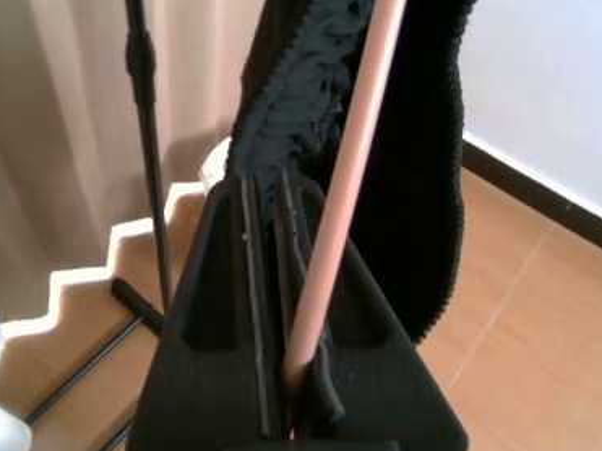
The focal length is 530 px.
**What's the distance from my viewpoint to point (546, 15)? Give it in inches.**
50.9 inches.

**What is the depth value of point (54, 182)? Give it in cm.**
98.0 centimetres.

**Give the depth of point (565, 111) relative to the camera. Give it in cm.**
140.5 centimetres.

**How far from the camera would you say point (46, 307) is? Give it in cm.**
119.4 centimetres.

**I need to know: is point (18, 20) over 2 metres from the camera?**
No.

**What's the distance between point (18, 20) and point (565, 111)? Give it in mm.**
1273 millimetres.

